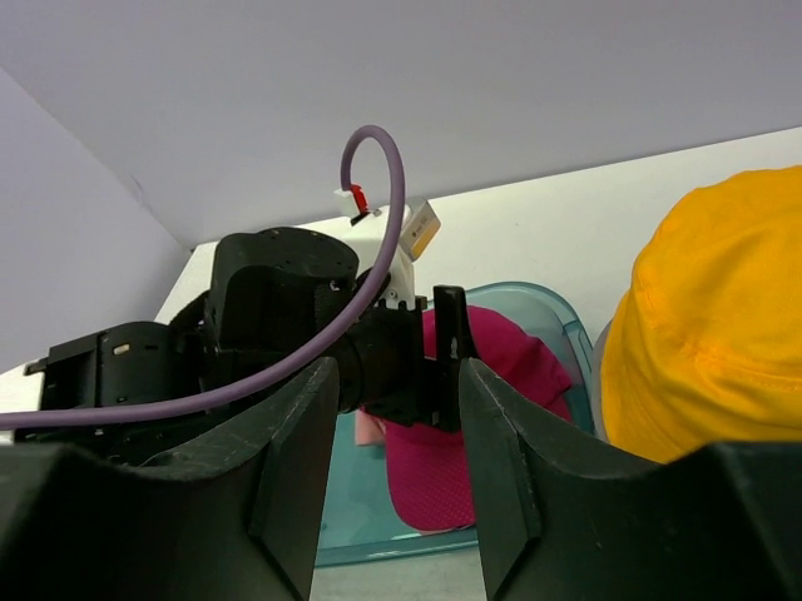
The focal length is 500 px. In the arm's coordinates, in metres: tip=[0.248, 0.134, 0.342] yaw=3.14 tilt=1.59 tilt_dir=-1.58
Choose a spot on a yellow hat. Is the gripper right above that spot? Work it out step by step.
Yellow hat: at (703, 359)
Where the gripper would land: (576, 585)
Error right in the picture ≈ 0.108 m
Error up in the picture ≈ 0.051 m
Picture right, in the arm's axes = (cos(yaw), sin(yaw)) = (cos(3.14), sin(3.14)) = (-1.000, 0.002)
Picture up, in the arm's axes = (-sin(yaw), cos(yaw)) = (-0.002, -1.000)
Move = error right * picture right + error up * picture up = 0.108 * (-1.000, 0.002) + 0.051 * (-0.002, -1.000) = (-0.108, -0.051) m
Goal = tip + move = (0.248, 0.134) + (-0.108, -0.051) = (0.140, 0.083) m
Distance to move = sqrt((-0.108)^2 + (-0.051)^2) = 0.119 m
Lined up (within 0.02 m)? 0.119 >= 0.02, so no
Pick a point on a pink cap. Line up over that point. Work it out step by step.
Pink cap: at (427, 463)
Where the gripper would land: (576, 585)
Error right in the picture ≈ -0.089 m
Error up in the picture ≈ 0.085 m
Picture right, in the arm's axes = (cos(yaw), sin(yaw)) = (cos(3.14), sin(3.14)) = (-1.000, 0.002)
Picture up, in the arm's axes = (-sin(yaw), cos(yaw)) = (-0.002, -1.000)
Move = error right * picture right + error up * picture up = -0.089 * (-1.000, 0.002) + 0.085 * (-0.002, -1.000) = (0.089, -0.085) m
Goal = tip + move = (0.248, 0.134) + (0.089, -0.085) = (0.337, 0.049) m
Distance to move = sqrt(0.089^2 + (-0.085)^2) = 0.123 m
Already lined up (within 0.02 m)? 0.123 >= 0.02, so no
